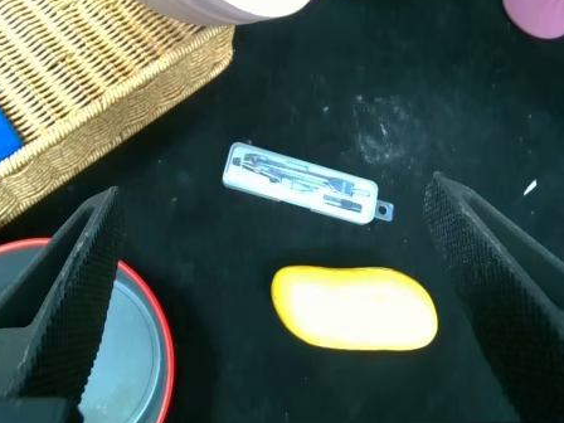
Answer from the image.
The yellow mango-like fruit width, in meters? Roughly 0.055 m.
The slim white case width, in meters? Roughly 0.036 m.
The slim white case — depth, in meters? Roughly 0.324 m.
What distance separates the yellow mango-like fruit from the camera, in meters? Roughly 0.271 m.
The slim white case: how long, in meters? Roughly 0.145 m.
What's your best estimate of how long the yellow mango-like fruit is, in meters? Roughly 0.112 m.
